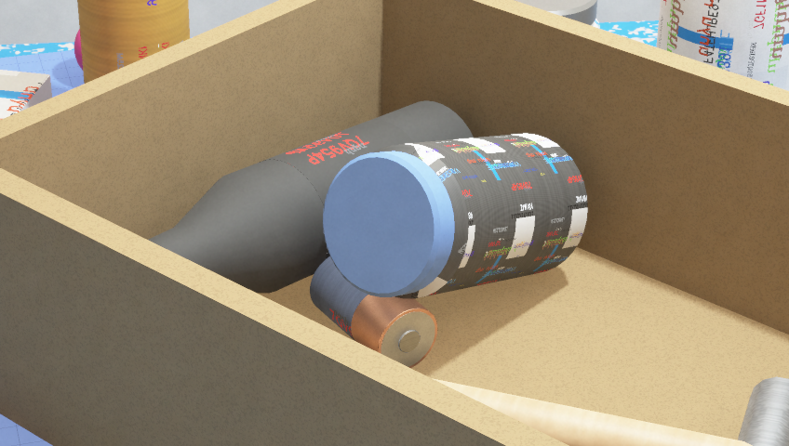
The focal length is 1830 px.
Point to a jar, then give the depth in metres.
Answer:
(453, 214), 0.806 metres

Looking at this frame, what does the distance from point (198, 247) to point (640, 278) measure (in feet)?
0.764

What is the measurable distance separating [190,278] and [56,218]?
7.3 centimetres

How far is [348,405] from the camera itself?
0.654 metres

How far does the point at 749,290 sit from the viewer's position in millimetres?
884

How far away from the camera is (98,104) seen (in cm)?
83.2

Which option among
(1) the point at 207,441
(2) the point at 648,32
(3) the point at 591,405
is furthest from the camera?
(2) the point at 648,32

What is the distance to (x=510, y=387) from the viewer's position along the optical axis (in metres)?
0.838

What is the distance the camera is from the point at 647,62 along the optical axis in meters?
0.872

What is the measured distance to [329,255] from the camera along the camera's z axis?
2.870ft

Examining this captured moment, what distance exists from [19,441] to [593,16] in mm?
382

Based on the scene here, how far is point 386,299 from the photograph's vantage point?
0.841 meters

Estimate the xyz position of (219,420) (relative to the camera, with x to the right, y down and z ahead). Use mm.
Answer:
(-68, 77, 711)

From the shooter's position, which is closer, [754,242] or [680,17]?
[754,242]

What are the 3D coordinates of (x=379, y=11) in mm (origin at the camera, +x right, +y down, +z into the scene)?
(-8, -112, 971)

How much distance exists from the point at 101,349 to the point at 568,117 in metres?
0.288

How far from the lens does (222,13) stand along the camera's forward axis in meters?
1.470

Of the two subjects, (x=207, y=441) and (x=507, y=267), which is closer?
(x=207, y=441)
